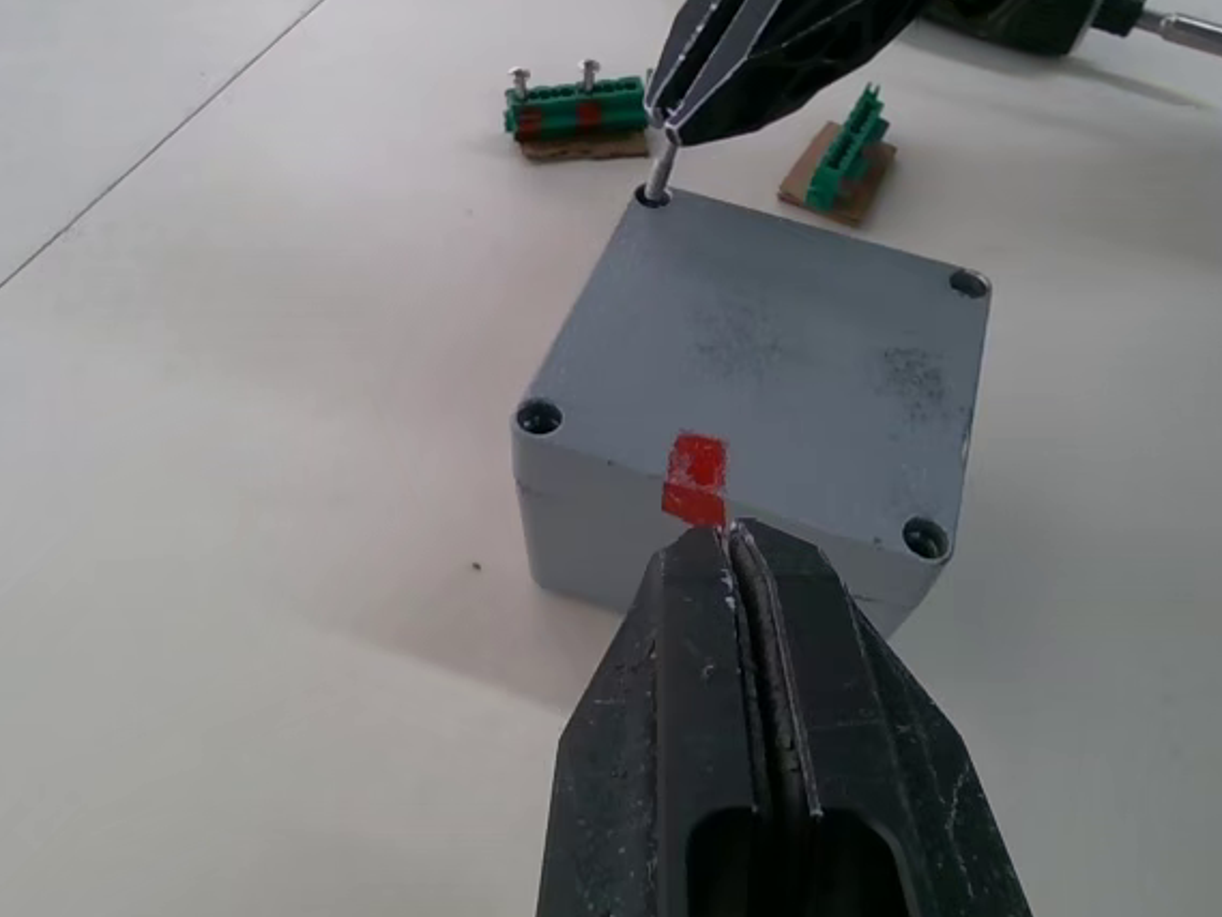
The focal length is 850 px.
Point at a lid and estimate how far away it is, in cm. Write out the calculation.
Pixel: (774, 357)
Endpoints: (562, 333), (973, 398)
Apparent span = √((973 − 562)² + (398 − 333)²) = 416 px
Actual span ≈ 7.3 cm
Distance from the camera = focal length × actual span ÷ apparent span = 850 × 7.3 ÷ 416 = 14.9 cm
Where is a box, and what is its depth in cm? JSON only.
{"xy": [600, 552], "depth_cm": 16.1}
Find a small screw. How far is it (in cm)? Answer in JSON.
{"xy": [662, 166], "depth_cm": 16.8}
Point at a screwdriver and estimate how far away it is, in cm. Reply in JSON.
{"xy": [1072, 3], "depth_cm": 30.2}
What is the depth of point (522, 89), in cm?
26.0
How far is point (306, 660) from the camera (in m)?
0.172
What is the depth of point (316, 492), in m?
0.195
